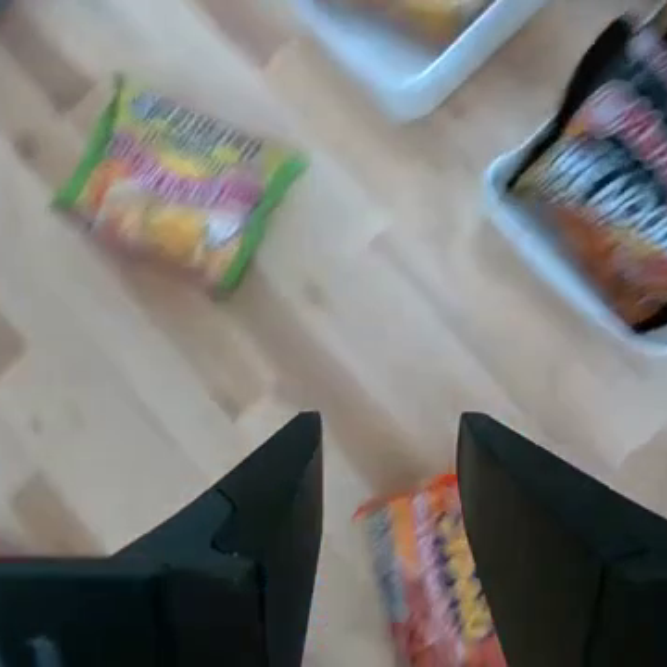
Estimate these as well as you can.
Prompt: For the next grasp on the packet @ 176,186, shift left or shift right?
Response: Left, as far as I can tell.

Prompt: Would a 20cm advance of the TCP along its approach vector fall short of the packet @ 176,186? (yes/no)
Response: yes

